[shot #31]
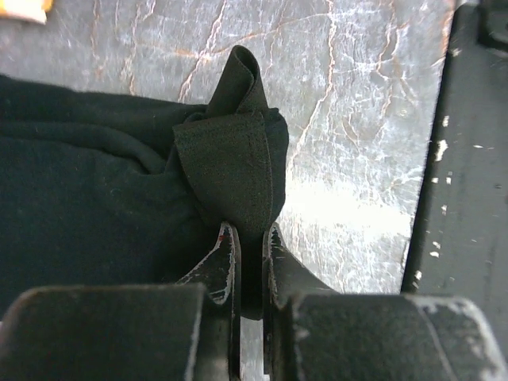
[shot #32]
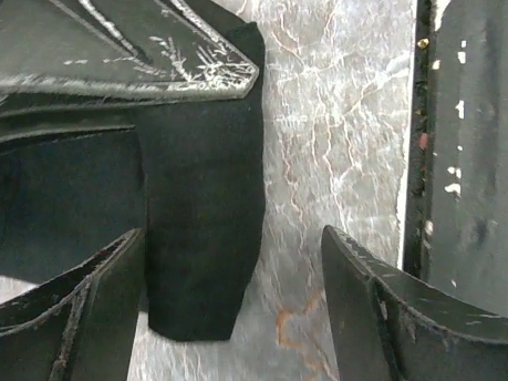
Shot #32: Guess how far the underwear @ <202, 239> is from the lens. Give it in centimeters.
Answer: 15 cm.
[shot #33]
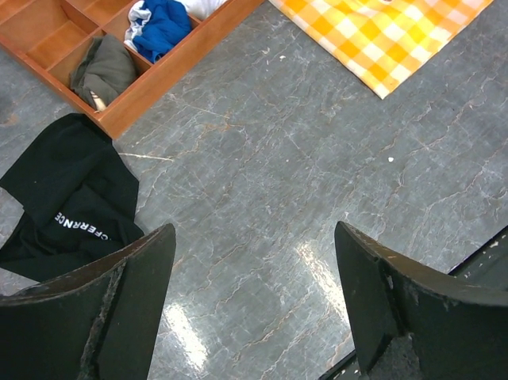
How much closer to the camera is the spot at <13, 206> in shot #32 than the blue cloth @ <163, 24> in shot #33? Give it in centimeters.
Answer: 17 cm.
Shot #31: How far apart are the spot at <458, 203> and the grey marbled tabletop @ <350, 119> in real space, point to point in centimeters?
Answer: 8 cm.
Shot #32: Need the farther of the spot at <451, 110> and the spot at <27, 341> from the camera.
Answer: The spot at <451, 110>.
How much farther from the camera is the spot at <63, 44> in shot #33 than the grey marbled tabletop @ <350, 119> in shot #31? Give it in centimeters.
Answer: 22 cm.
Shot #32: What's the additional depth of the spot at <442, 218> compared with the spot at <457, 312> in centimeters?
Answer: 6 cm.
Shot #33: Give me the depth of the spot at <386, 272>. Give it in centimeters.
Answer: 9 cm.
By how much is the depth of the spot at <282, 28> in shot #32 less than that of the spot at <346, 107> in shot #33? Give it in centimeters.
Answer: 25 cm.
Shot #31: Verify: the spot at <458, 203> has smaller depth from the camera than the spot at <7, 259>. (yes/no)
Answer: No.
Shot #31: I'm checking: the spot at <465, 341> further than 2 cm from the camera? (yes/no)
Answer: Yes.
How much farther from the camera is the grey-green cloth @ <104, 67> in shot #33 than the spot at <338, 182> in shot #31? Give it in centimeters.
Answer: 18 cm.
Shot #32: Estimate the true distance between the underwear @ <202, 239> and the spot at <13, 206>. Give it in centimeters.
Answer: 11 cm.
